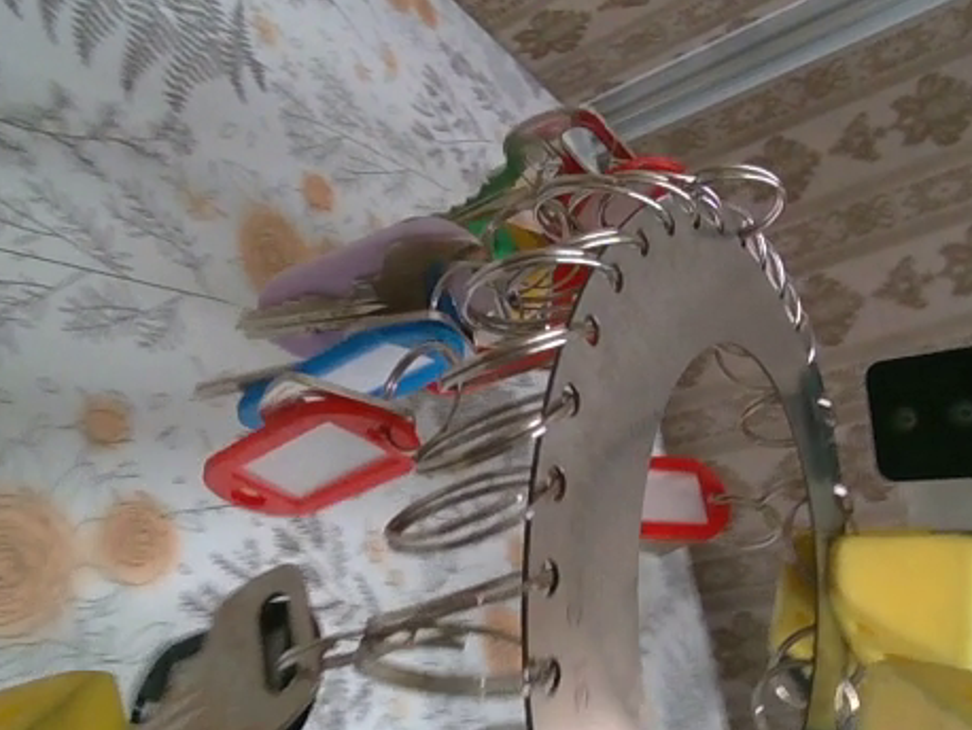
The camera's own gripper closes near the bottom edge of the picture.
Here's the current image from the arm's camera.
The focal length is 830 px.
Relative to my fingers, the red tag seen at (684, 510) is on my right.
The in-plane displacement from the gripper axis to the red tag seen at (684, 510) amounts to 1.8 in right and 1.3 in down.
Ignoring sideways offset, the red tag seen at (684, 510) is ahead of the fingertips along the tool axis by 3.5 in.
